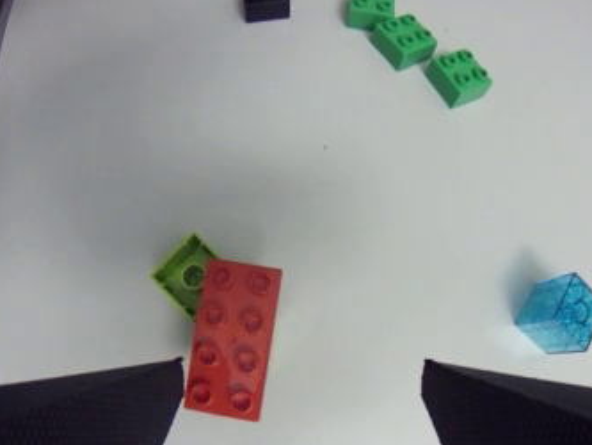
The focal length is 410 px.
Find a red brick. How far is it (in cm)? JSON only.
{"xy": [230, 337], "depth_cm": 15.6}
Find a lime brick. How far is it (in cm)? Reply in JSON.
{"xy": [185, 271], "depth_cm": 19.0}
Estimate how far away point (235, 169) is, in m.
0.224
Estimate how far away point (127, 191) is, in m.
0.218
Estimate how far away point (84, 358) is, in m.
0.197
